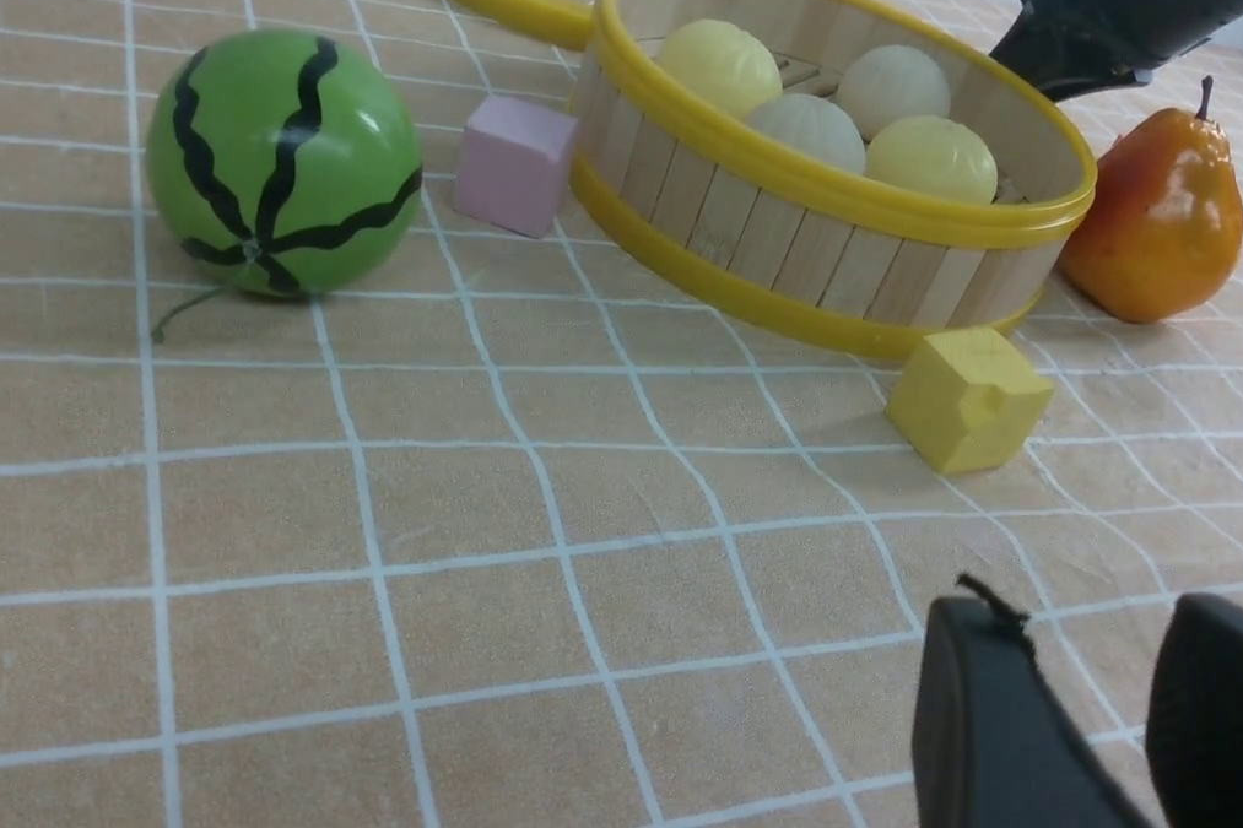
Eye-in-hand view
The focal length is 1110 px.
Input: How far into the scene is the pear @ column 1162, row 190, counting from the camera, in millimeters?
Output: Approximately 469 millimetres
Input: I'm about to grab the watermelon ball @ column 280, row 161. How wide is it, in millimeters?
Output: Approximately 72 millimetres
Input: Tell me how far into the scene the watermelon ball @ column 280, row 161 sits, measured from the camera. I need it in millimeters.
Output: Approximately 285 millimetres
Input: distance the watermelon ball @ column 280, row 161 and the pear @ column 1162, row 190
I need it in millimeters.
Output: Approximately 362 millimetres
